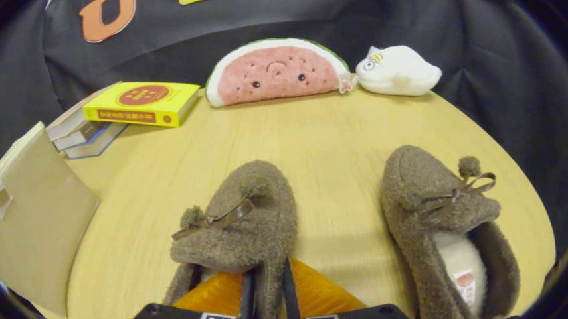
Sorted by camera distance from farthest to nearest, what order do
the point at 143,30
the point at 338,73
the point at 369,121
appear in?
the point at 143,30 → the point at 338,73 → the point at 369,121

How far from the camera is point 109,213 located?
0.696ft

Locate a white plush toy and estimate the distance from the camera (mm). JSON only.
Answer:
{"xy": [398, 71], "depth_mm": 352}

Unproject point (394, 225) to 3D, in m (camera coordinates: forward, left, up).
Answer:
(0.143, -0.087, -0.057)

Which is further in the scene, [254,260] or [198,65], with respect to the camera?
[198,65]

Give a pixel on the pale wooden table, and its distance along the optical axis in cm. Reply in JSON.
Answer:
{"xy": [325, 144], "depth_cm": 29.5}

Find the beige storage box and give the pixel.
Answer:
(36, 217)

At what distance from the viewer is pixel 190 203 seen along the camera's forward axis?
221 millimetres

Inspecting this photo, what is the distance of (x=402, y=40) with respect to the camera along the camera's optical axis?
576mm

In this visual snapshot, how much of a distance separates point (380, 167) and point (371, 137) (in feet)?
0.254

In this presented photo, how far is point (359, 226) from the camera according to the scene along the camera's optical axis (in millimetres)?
174

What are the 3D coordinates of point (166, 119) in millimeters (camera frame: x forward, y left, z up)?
(383, 239, 97)

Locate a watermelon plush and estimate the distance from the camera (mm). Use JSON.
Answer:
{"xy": [278, 72], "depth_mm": 383}

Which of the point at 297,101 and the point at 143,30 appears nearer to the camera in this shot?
the point at 297,101

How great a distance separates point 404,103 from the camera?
398mm

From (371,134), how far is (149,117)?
0.422m

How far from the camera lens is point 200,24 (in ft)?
1.753

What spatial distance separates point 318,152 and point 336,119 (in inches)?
4.26

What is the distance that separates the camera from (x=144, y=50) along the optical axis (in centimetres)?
55.6

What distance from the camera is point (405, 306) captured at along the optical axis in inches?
3.89

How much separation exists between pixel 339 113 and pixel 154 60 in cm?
69.2
